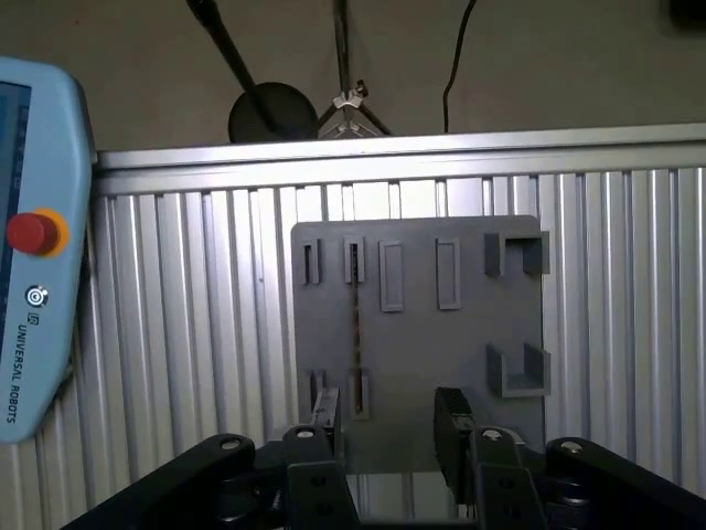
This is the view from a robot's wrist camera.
**Question:** Tell me how far it is between the teach pendant located at 44,166 and the grey fixture tray located at 419,332.
**Answer:** ~317 mm

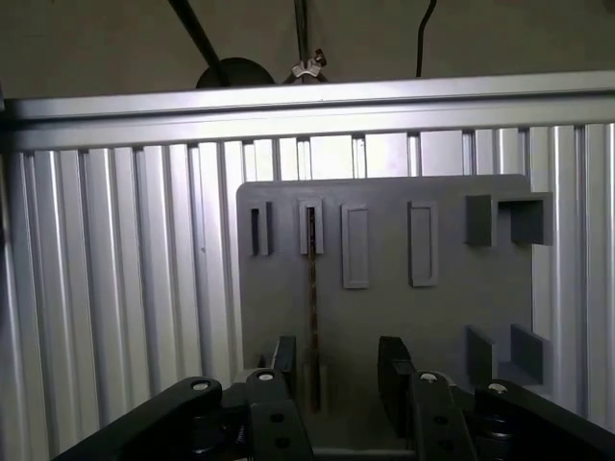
**Question:** Tell me how far it is between the grey fixture tray located at 442,308 and pixel 36,206.
**Answer:** ~302 mm

